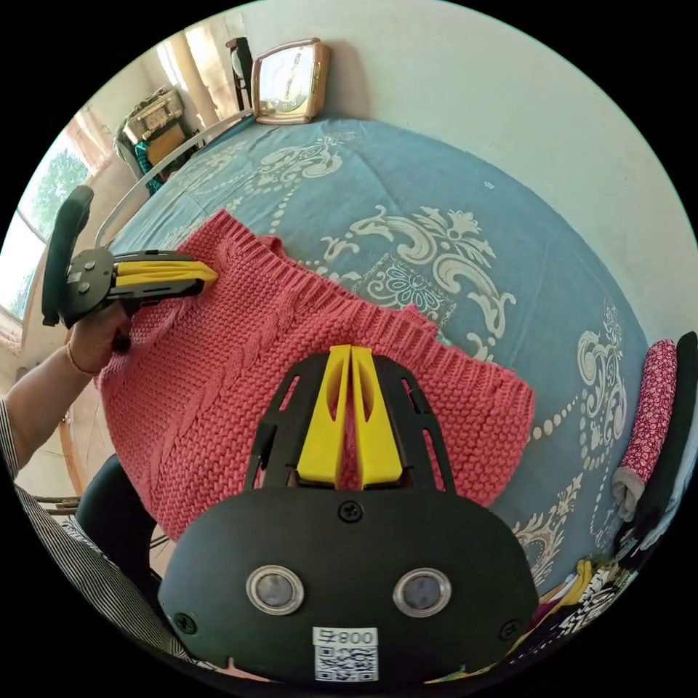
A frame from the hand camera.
Straight-line distance, pixel column 263, row 247 to pixel column 224, row 190? Measure in mm. Return JSON.
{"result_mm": 301}
Does pixel column 398, row 217 sit beyond the 110 millimetres mark from the camera? Return JSON.
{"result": true}
What's the z-distance of pixel column 193, row 249 from the camera? Measure in mm. Return JSON.
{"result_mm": 202}
Would you say pixel column 263, row 247 lies more than 280 millimetres from where the camera is? Return JSON.
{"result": false}
300 millimetres — is pixel column 215, row 322 closer than that to the camera? Return JSON.
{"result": true}
What's the camera's distance to pixel column 465, row 302? Measure in mm. Return JSON.
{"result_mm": 210}
In this picture, how far from the camera is pixel column 297, row 307? Measure in mm. Return JSON.
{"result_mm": 186}
Find the depth of pixel column 224, row 190. Measure in mm. Return JSON.
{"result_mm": 304}
